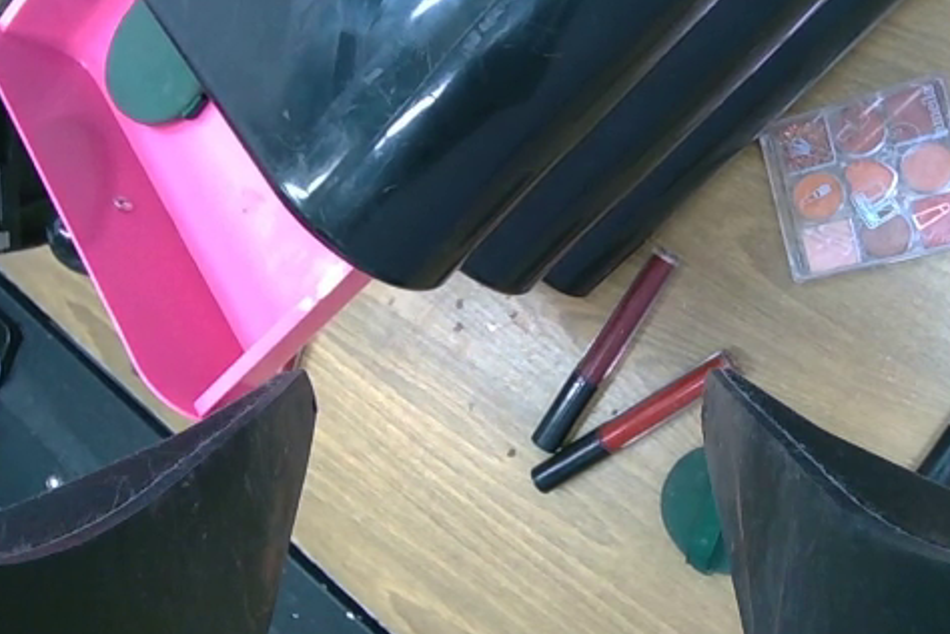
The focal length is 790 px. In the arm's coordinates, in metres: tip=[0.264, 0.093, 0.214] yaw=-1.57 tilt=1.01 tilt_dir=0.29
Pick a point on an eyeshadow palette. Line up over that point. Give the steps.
Eyeshadow palette: at (872, 173)
Spot straight below the gripper: (722, 362)
Error right in the image: about 0.062 m
Error up in the image: about 0.072 m
Image right, in the arm's axes = (cos(yaw), sin(yaw)) = (cos(-1.57), sin(-1.57)) = (0.001, -1.000)
Image up, in the arm's axes = (-sin(yaw), cos(yaw)) = (1.000, 0.001)
Move = error right * image right + error up * image up = 0.062 * (0.001, -1.000) + 0.072 * (1.000, 0.001) = (0.072, -0.062) m
Target = tip + move = (0.264, 0.093) + (0.072, -0.062) = (0.336, 0.031) m
Length of the move = sqrt(0.072^2 + (-0.062)^2) = 0.095 m
Already lined up (within 0.02 m)? 0.095 >= 0.02, so no
